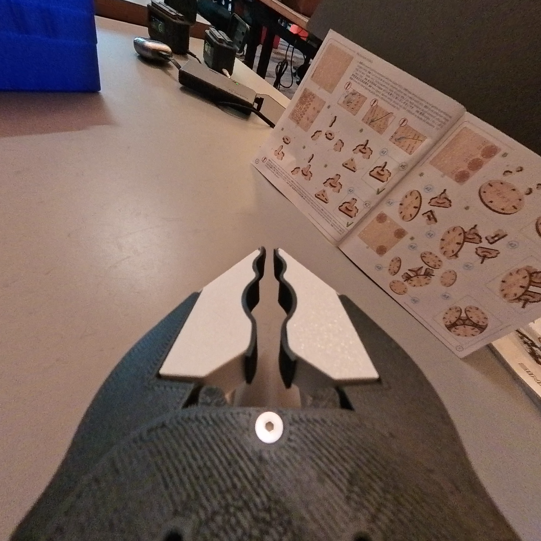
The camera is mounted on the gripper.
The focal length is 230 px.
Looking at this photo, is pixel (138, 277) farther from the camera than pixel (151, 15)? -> no
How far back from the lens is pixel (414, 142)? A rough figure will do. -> 23 centimeters
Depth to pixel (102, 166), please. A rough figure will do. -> 23 centimeters
